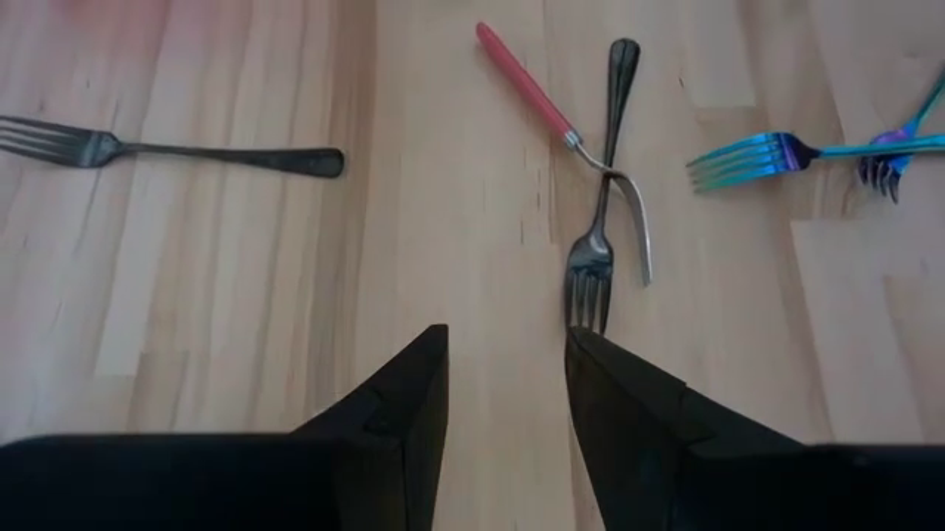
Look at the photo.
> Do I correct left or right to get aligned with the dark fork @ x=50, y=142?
left
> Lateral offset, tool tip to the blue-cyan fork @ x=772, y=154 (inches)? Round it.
6 inches right
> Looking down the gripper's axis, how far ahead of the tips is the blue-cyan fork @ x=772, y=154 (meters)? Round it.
0.18 meters
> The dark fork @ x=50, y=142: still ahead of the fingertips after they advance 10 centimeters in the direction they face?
yes
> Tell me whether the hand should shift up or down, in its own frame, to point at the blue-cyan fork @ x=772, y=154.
up
